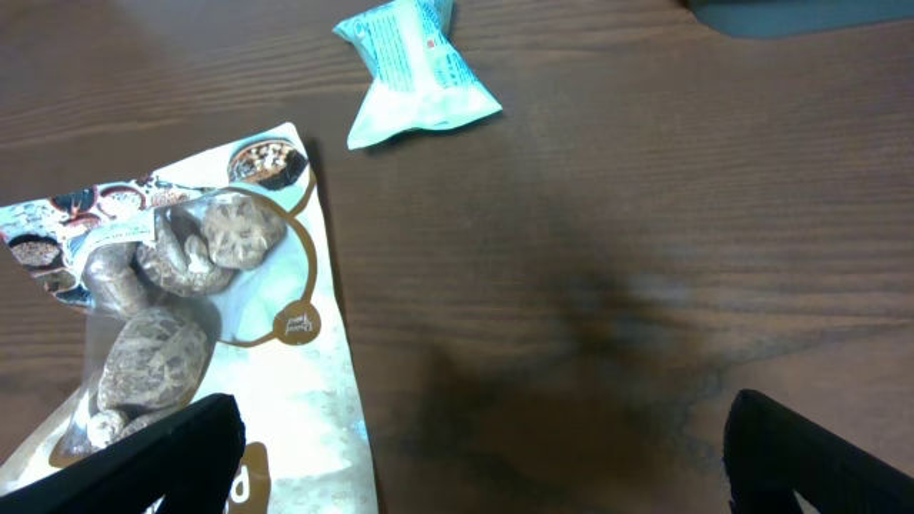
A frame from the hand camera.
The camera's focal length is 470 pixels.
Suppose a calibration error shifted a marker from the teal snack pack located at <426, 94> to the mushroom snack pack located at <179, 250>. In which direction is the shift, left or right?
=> Left
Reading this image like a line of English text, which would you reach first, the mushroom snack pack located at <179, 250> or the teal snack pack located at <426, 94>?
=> The mushroom snack pack
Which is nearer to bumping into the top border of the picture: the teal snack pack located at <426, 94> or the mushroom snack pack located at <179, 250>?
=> The teal snack pack
